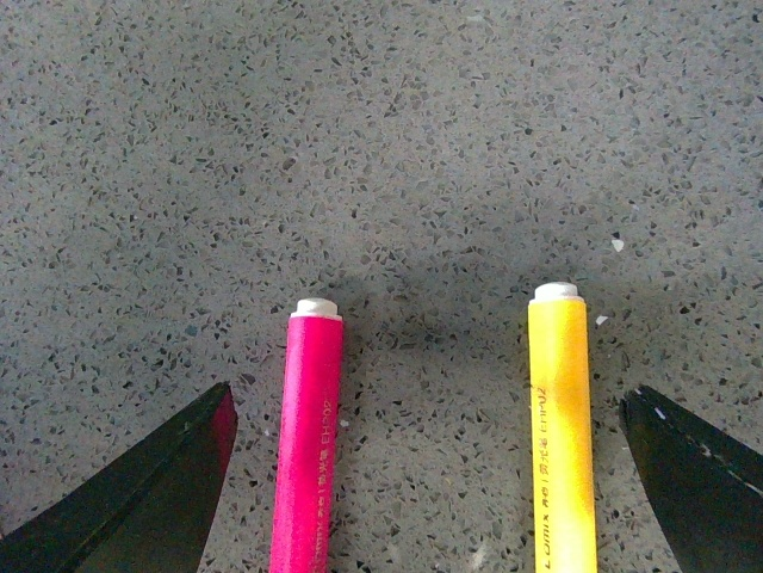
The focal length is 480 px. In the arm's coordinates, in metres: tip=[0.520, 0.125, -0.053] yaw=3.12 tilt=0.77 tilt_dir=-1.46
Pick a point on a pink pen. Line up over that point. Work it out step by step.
Pink pen: pixel (314, 340)
Where the gripper would land: (424, 401)
Error right in the image ~ -0.028 m
Error up in the image ~ 0.015 m
Image right, in the arm's axes = (cos(yaw), sin(yaw)) = (cos(3.12), sin(3.12)) = (-1.000, 0.022)
Image up, in the arm's axes = (-sin(yaw), cos(yaw)) = (-0.022, -1.000)
Move = error right * image right + error up * image up = -0.028 * (-1.000, 0.022) + 0.015 * (-0.022, -1.000) = (0.028, -0.016) m
Target = tip + move = (0.520, 0.125) + (0.028, -0.016) = (0.548, 0.109) m
Distance to move = sqrt(0.028**2 + (-0.016)**2) = 0.032 m
Lined up already (within 0.02 m)? 0.032 >= 0.02, so no
